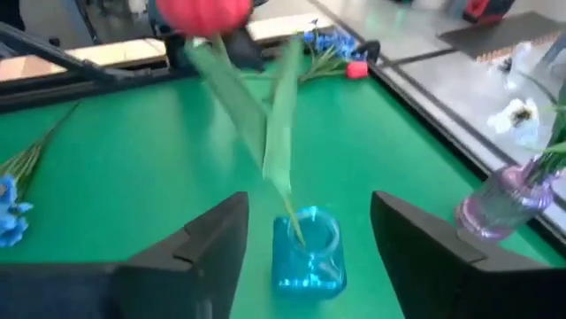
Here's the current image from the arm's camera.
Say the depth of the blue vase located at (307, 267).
Approximately 251 mm.
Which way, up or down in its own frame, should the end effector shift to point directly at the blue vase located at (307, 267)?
Down.
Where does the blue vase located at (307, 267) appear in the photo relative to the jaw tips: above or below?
Below.
